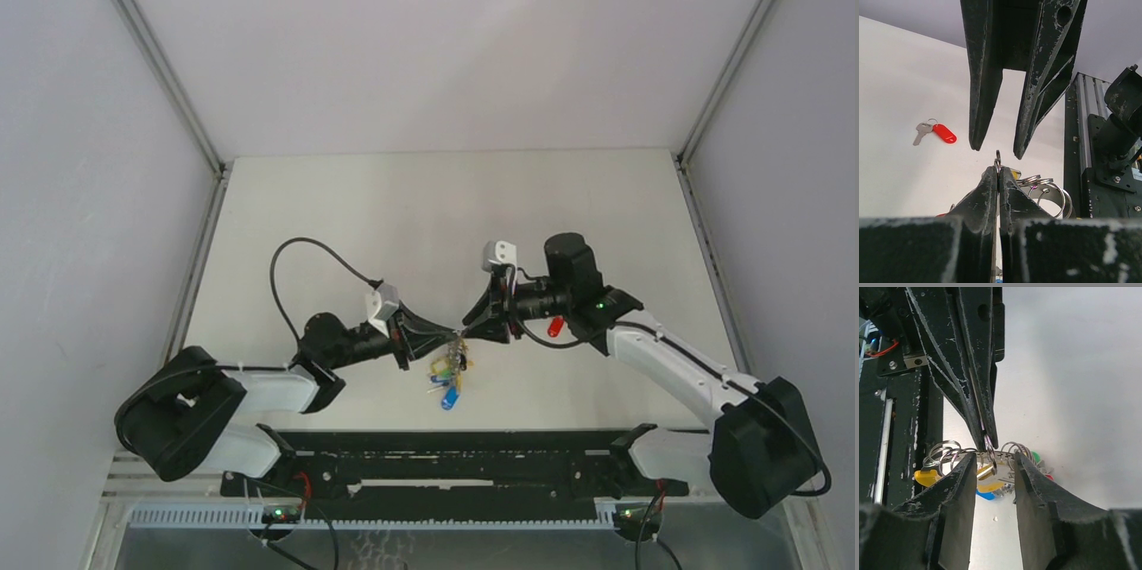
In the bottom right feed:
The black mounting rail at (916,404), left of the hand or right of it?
Left, as far as I can tell.
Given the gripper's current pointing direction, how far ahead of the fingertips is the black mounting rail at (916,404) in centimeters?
20.2 centimeters along the approach axis.
